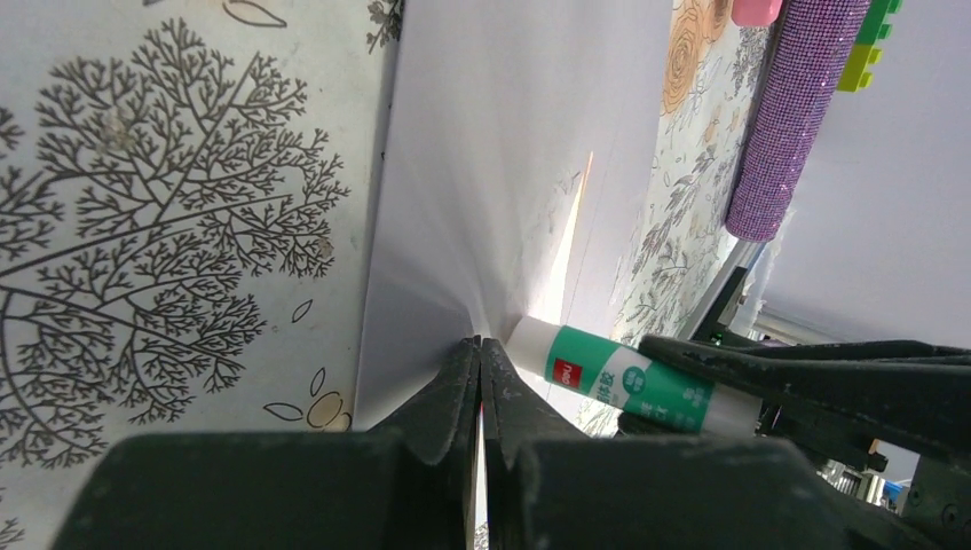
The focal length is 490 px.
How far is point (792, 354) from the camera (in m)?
0.144
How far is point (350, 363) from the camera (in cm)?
11.7
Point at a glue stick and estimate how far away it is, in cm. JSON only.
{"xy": [587, 363], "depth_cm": 14.9}
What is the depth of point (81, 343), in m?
0.072
